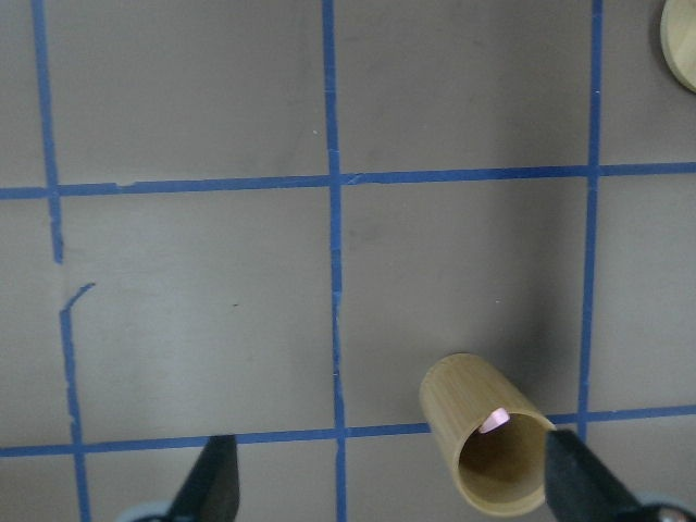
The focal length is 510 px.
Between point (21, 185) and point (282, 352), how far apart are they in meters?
0.27

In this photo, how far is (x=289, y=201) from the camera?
1.480 ft

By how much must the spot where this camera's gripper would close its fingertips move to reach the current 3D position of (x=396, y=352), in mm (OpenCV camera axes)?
(32, 29, 315)

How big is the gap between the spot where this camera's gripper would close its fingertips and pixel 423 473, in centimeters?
37.0

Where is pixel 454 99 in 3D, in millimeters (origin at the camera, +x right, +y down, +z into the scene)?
(92, -143, 447)

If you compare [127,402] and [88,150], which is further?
[127,402]

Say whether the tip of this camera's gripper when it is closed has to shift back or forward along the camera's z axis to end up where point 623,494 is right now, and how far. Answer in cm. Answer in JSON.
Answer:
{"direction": "back", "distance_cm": 4.9}

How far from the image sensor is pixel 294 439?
481 mm

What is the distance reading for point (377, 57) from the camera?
43.9cm

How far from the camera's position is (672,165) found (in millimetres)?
466

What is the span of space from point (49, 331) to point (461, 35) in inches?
17.73

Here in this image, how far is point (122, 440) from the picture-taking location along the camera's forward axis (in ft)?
1.55

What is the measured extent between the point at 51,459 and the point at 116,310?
0.517 feet

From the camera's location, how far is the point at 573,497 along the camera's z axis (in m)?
0.13

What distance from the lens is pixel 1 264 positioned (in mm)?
444

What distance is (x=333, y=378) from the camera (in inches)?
18.70

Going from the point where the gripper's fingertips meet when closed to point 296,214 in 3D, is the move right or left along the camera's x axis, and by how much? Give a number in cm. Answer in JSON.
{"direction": "left", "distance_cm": 6.0}

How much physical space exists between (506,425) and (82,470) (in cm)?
39.2

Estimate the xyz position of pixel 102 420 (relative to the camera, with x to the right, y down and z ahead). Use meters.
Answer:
(-0.229, 0.148, 0.468)

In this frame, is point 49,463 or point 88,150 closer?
point 88,150

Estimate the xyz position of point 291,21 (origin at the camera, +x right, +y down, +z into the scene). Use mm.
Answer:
(-50, -205, 431)

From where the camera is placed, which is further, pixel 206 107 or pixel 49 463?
pixel 49 463

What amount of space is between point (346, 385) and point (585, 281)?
0.806ft

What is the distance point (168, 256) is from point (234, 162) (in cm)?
10.2

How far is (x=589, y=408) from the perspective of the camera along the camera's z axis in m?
0.49
